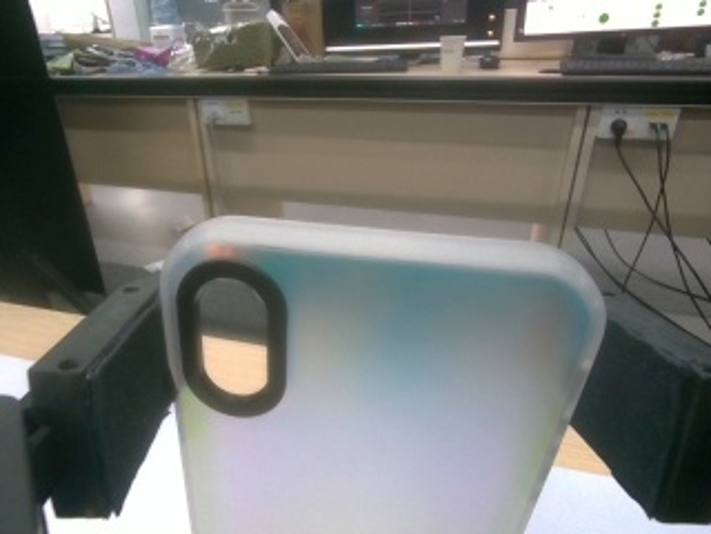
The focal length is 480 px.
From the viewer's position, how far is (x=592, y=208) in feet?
4.840

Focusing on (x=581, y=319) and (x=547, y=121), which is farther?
(x=547, y=121)

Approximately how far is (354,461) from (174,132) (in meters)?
1.744

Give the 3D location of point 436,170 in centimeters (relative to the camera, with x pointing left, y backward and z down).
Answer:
(-25.0, -153.8, -30.2)

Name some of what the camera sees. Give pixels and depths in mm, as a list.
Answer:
- translucent phone case [378,390]: 83 mm

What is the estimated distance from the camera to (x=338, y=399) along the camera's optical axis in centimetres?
8.4

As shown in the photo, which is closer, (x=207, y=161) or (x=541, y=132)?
(x=541, y=132)

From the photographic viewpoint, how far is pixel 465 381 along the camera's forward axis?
8.2 cm

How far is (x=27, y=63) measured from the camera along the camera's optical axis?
1145 mm

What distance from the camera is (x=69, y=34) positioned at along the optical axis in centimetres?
175.6

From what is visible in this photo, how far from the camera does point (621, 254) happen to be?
1764 millimetres

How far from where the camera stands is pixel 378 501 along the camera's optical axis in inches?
3.72

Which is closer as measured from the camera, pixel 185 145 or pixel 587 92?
pixel 587 92

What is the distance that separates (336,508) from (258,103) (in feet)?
5.180

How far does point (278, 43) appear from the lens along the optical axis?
1.649m

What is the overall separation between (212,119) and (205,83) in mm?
448

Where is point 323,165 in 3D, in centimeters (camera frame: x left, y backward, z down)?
(10.9, -160.3, -33.6)
